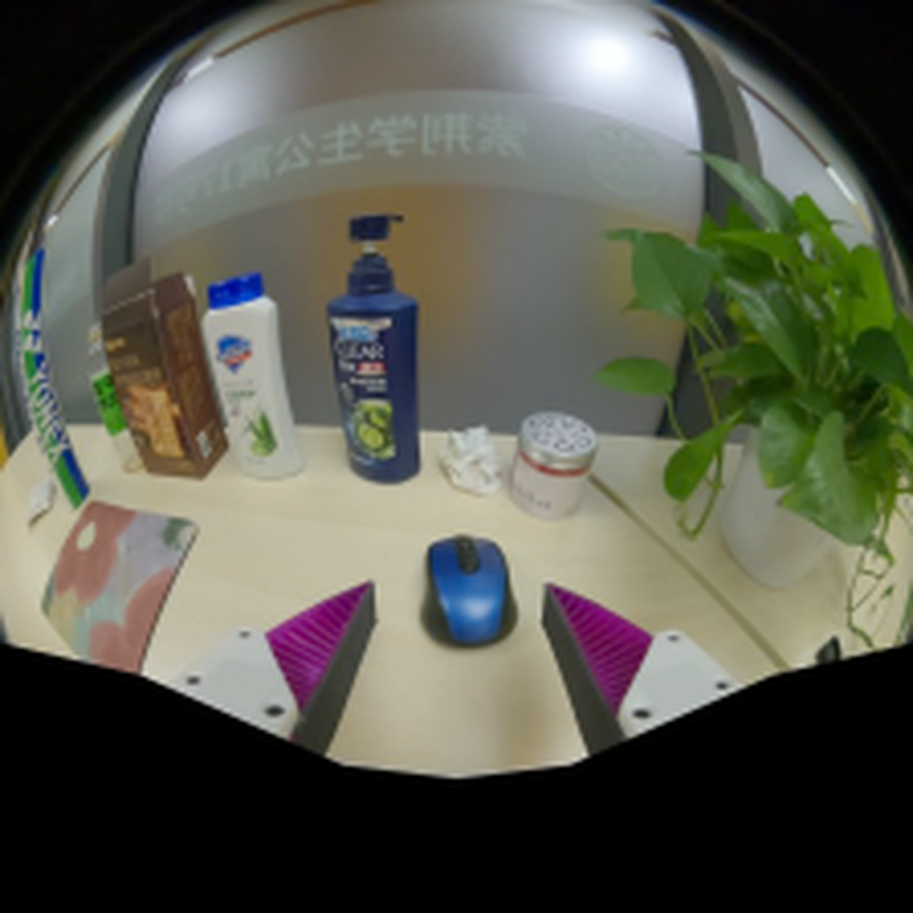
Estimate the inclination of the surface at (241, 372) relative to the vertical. 1 deg.
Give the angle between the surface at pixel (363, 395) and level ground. 90 deg.
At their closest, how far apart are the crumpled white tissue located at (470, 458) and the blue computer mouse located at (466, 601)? 86 mm.
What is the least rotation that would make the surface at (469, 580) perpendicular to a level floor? 87 deg.
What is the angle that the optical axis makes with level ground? 36 deg.
